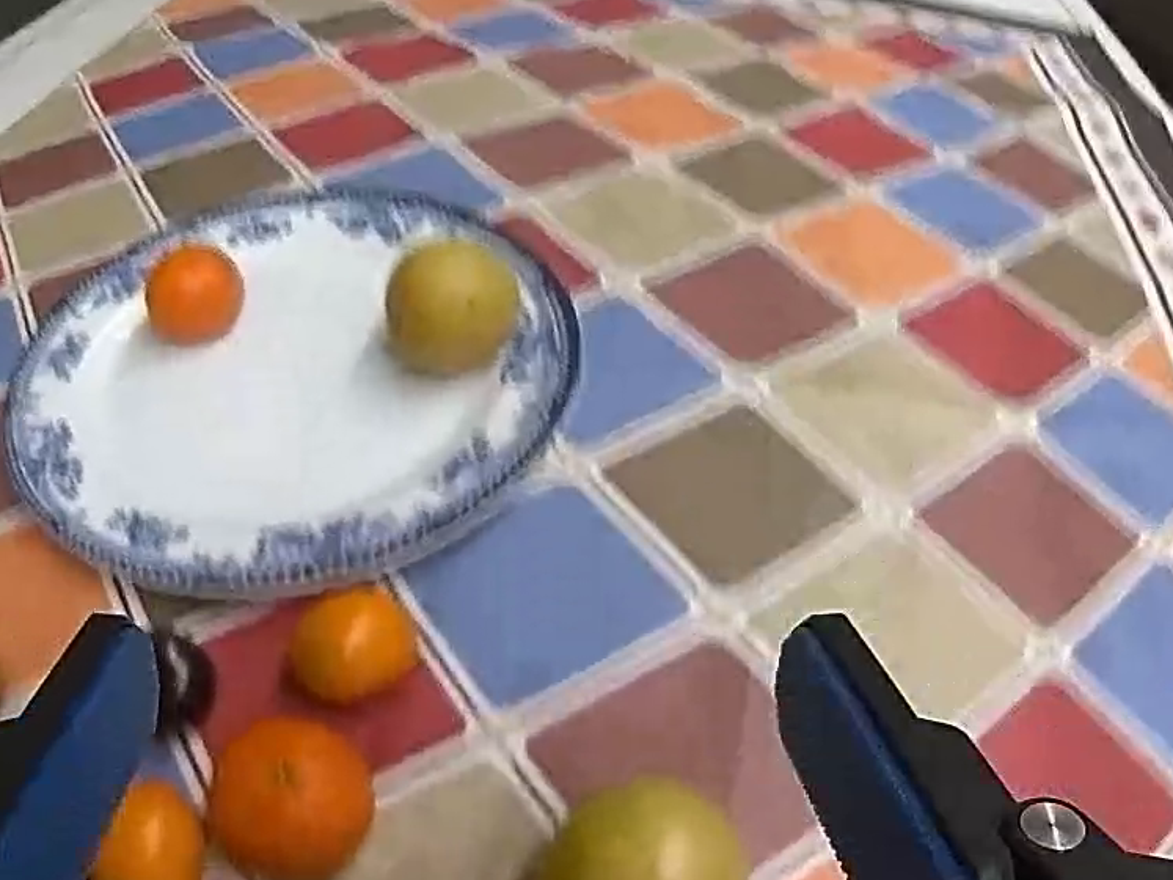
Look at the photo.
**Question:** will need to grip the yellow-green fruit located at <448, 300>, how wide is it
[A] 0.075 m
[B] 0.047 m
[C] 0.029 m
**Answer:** B

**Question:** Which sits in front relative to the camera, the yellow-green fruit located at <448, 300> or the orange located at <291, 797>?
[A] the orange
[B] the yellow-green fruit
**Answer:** A

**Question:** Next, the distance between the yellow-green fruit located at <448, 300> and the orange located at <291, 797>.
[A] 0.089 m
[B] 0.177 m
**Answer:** B

